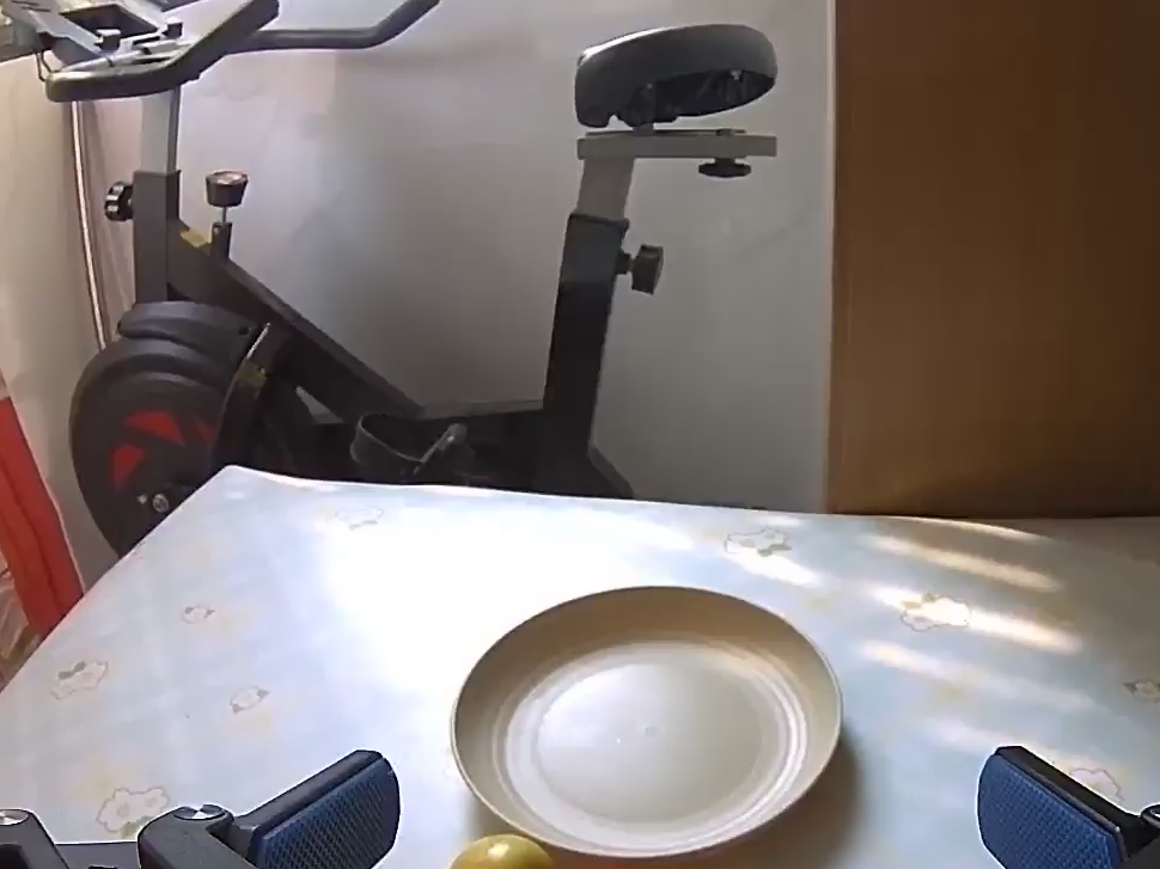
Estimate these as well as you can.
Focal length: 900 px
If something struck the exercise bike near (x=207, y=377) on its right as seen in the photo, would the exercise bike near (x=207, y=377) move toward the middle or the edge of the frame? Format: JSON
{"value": "the edge"}

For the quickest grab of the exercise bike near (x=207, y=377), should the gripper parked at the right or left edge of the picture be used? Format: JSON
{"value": "left"}

